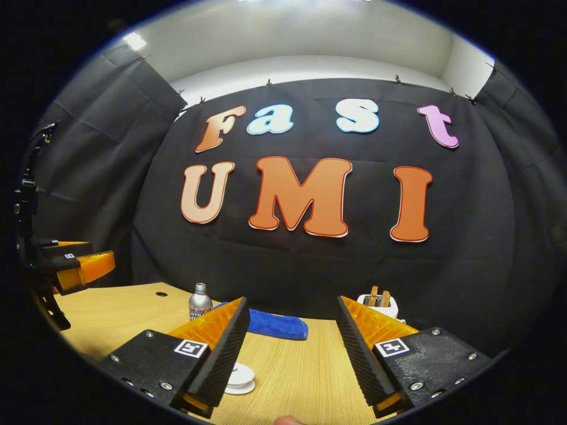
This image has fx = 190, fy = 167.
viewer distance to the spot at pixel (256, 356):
13.0 in
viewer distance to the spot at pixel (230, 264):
26.8 in
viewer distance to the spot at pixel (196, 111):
42.7 in
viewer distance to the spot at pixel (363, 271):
21.5 in
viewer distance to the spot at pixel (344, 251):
22.6 in
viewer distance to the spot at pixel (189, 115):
43.1 in
